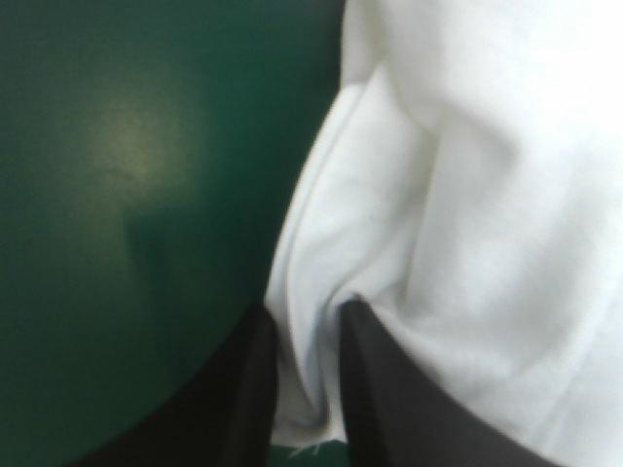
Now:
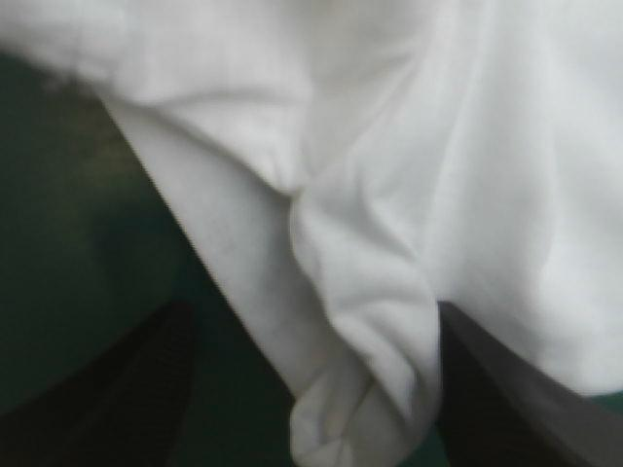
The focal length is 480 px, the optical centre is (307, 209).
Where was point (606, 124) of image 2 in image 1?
out of view
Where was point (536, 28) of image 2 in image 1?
out of view
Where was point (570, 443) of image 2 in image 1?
on the gripper
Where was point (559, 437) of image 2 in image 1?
on the gripper
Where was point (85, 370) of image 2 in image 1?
on the gripper
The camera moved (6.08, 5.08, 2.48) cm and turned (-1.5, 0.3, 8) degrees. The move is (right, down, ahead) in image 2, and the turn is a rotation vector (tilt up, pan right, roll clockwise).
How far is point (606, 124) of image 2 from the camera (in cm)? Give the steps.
Same point in image 1: out of view, so can't triangulate
Estimated depth ~ 10.0 cm
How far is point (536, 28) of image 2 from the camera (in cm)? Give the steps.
Same point in image 1: out of view, so can't triangulate
Estimated depth ~ 9.4 cm
